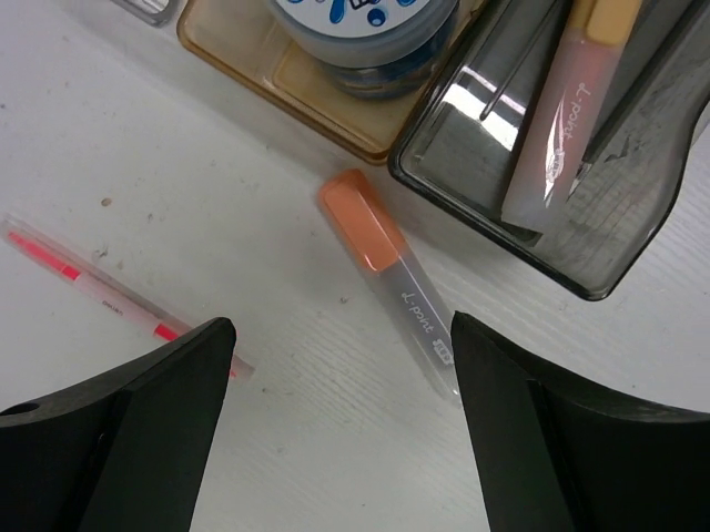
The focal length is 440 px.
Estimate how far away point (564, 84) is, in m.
0.167
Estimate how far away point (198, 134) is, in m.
0.206
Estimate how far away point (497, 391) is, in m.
0.102
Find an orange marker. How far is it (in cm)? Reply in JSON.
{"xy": [353, 207], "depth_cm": 18.7}
